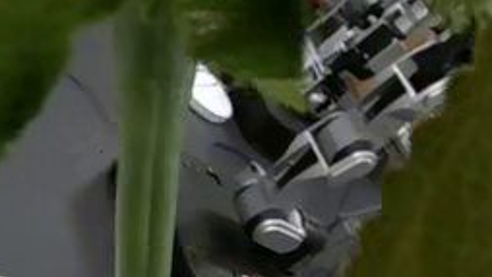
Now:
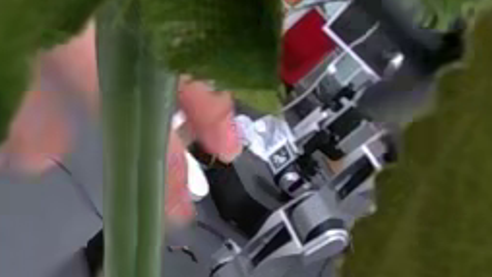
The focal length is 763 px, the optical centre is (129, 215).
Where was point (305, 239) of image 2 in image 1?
[331, 160]
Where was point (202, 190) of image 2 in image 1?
[226, 112]
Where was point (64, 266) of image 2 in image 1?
[88, 188]
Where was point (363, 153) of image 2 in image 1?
[393, 73]
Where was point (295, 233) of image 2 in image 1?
[321, 154]
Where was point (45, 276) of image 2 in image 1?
[70, 198]
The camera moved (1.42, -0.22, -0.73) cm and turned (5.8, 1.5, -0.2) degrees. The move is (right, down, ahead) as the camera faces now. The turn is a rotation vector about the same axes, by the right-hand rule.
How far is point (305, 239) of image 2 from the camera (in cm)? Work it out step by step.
Same point in image 1: (331, 160)
Lens distortion: small
Corrected for the turn = (331, 160) rotated by (-5.8, -1.5, 0.2) degrees = (309, 238)
Shift in x = 309 - 305 = 4 px, too small to triangulate
Depth by eye ≈ 231.8 cm
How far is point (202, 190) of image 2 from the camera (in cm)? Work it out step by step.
Same point in image 1: (226, 112)
Lens distortion: small
Corrected for the turn = (226, 112) rotated by (-5.8, -1.5, 0.2) degrees = (205, 190)
Shift in x = 205 - 202 = 3 px, too small to triangulate
Depth by eye ≈ 381.8 cm
